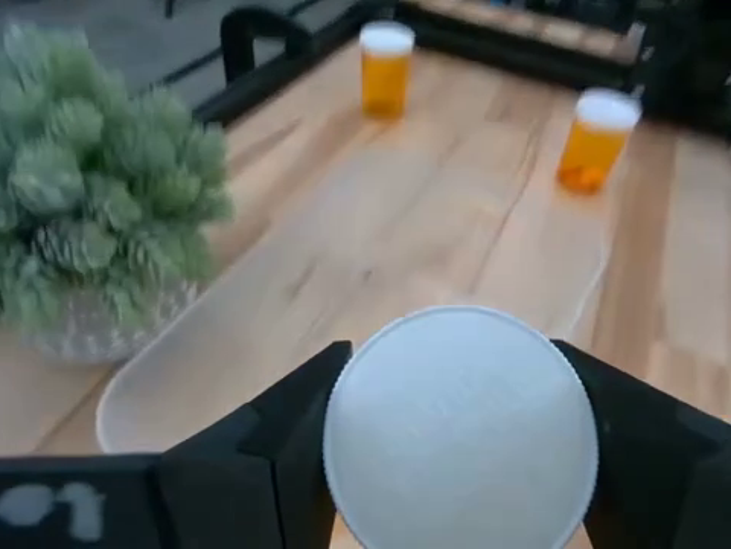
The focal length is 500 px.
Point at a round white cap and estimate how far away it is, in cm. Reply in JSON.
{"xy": [609, 109], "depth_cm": 36.1}
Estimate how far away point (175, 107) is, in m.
0.219
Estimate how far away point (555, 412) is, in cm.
8.1
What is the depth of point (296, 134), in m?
0.416
